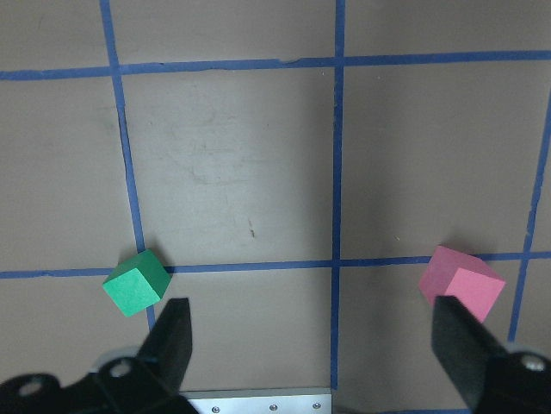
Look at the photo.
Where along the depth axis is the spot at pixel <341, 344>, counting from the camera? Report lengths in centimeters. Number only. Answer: 54.4
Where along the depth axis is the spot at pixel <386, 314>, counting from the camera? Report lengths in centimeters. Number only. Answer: 53.0
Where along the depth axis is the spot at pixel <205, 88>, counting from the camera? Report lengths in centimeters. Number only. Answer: 43.5
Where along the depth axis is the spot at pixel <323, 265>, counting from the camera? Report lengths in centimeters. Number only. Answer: 50.5
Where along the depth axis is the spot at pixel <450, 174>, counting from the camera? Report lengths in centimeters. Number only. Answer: 47.1
